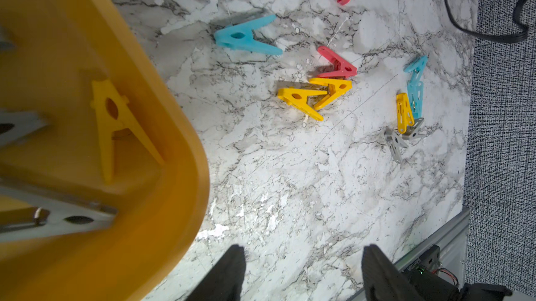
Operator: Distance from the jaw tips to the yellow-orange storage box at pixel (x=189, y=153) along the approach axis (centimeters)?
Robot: 2.2
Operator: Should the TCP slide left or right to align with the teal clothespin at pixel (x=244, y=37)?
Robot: left
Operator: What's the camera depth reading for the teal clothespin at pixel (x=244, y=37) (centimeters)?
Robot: 15.8
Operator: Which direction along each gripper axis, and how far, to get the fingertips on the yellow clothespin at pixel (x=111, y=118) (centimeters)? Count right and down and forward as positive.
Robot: -10.5, -4.4, 4.6
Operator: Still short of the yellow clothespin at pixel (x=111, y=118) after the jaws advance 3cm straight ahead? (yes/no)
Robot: yes
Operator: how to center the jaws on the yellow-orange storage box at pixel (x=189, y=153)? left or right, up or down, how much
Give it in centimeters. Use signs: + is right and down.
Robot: -5.2, -3.7
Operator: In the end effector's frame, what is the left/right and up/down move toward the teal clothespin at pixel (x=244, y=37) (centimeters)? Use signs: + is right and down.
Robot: -4.2, -8.1
